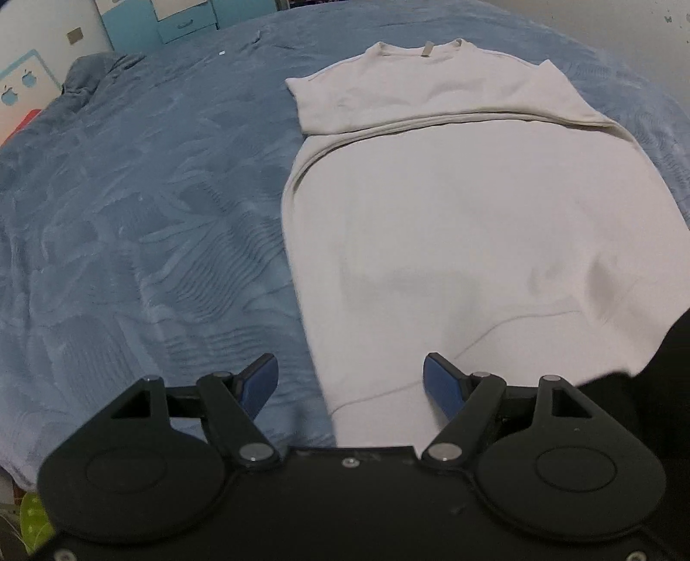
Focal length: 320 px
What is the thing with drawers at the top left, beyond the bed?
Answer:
A light blue and white cabinet.
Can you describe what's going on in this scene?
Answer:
A pale top is laid out, partly folded, on a blue textured cover. A black two-fingered gripper reaches in from the bottom of the view. Pale walls and some blue and white furniture show in the background.
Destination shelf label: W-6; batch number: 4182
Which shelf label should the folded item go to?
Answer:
W-6
Tell me how far it is between point (293,401) and the pale beige shirt seen at (453,215).
Answer:
0.173 m.
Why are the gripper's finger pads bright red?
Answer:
They aren't red; they're blue.
What depth would a depth sensor at the camera report for the blue bedspread seen at (151,215)?
Answer:
0.283 m.
Which one is farther, camera-wise: the white shirt seen at (431,103) or the pale beige shirt seen at (453,215)?
Answer:
The white shirt.
